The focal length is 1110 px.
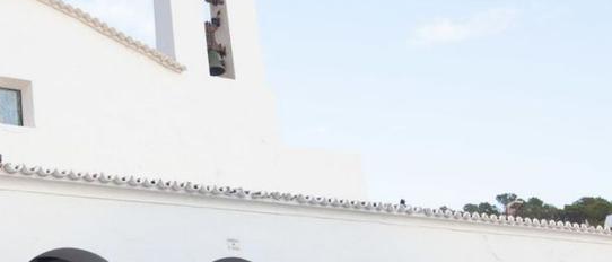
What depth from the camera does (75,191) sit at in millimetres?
11524

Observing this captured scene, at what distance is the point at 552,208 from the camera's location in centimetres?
3894

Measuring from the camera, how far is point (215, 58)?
59.0ft

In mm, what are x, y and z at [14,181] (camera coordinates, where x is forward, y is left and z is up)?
(11028, 2972, -508)

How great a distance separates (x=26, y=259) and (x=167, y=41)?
7006 mm

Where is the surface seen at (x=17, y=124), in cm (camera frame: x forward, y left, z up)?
(1503, 400, 9)

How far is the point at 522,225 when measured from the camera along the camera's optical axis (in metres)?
16.0

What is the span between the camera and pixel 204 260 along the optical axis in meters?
12.4

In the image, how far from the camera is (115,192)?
1187 centimetres

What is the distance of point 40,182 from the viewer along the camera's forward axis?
36.9ft

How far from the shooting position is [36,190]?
11.2m

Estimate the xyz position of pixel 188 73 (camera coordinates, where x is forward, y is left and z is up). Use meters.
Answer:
(17.09, 1.83, 0.89)

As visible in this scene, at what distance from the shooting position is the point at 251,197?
511 inches
